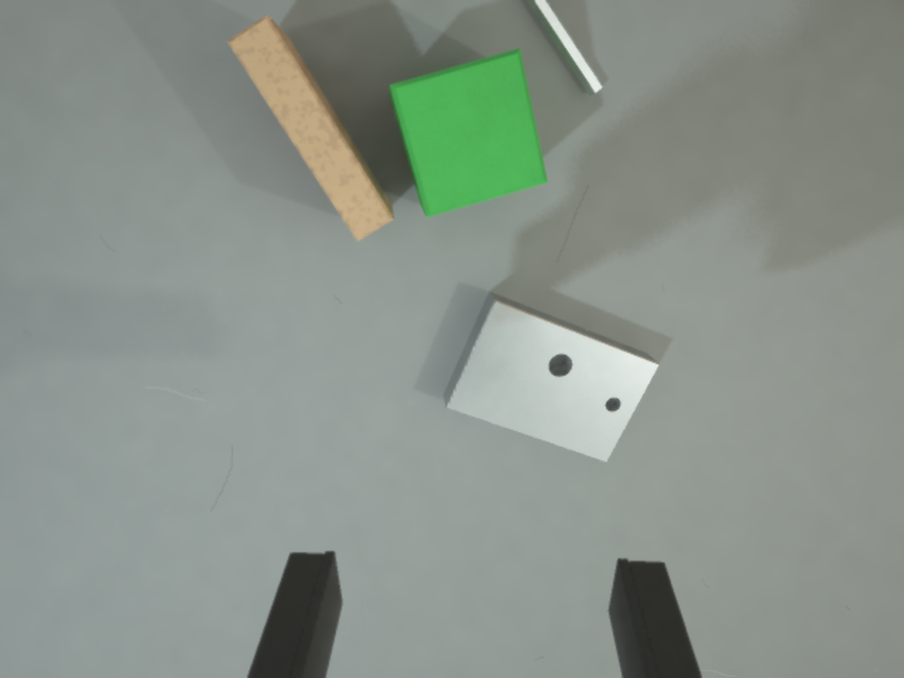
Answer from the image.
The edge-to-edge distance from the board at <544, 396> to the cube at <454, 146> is 3.6cm.
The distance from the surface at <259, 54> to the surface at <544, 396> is 14.0cm.
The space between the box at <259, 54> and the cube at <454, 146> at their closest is 0.9cm.
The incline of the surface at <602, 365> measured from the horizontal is 0°.
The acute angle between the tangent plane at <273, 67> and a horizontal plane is 0°.
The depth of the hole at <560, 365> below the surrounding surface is 0.9cm.
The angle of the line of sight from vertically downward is 19°.
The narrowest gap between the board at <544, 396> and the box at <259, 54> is 4.5cm.
